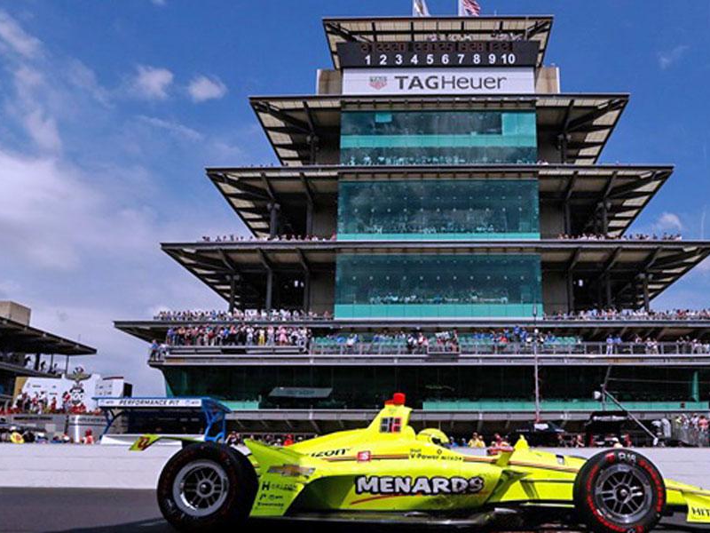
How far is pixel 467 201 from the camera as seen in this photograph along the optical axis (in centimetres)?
4485

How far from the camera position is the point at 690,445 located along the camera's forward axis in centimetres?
2941

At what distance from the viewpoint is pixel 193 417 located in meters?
33.6

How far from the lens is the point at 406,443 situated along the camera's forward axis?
9.15 m

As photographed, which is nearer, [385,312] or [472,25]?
[385,312]

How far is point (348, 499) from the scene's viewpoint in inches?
351

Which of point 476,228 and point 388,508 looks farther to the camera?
point 476,228

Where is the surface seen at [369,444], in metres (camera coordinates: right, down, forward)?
(0.19, 2.15, 9.18)

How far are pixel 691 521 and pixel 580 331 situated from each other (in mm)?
35399

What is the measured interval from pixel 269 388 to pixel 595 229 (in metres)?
24.8

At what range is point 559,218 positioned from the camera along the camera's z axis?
164 ft

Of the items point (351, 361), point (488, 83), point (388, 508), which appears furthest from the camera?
point (488, 83)

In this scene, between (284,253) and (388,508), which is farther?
(284,253)

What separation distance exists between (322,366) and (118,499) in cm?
2608

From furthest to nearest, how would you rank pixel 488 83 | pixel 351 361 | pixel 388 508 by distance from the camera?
pixel 488 83
pixel 351 361
pixel 388 508

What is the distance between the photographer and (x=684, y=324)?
41313 mm

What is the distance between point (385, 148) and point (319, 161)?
24.6 ft

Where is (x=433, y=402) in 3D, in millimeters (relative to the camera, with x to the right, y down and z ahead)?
(4220, 7281, 40218)

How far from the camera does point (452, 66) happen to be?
4829 cm

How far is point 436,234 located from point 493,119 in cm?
861

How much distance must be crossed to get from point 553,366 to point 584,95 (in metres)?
17.8

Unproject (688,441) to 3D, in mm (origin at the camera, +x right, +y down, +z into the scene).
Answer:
(13804, 7241, 30138)

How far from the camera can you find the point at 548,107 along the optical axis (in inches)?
1855
